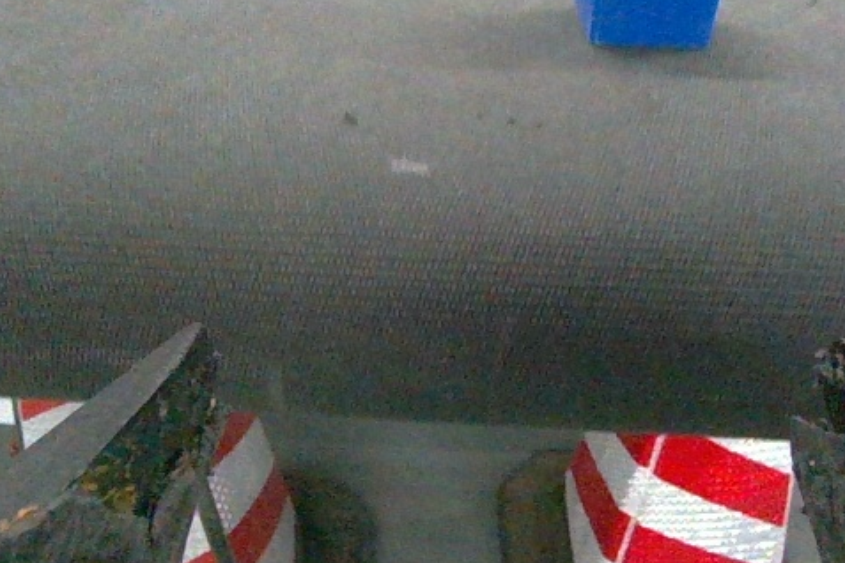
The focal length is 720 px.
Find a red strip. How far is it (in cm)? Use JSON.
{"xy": [698, 466], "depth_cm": 65.9}
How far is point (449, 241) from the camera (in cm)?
18.5
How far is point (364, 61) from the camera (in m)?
0.256
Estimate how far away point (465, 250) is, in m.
0.184
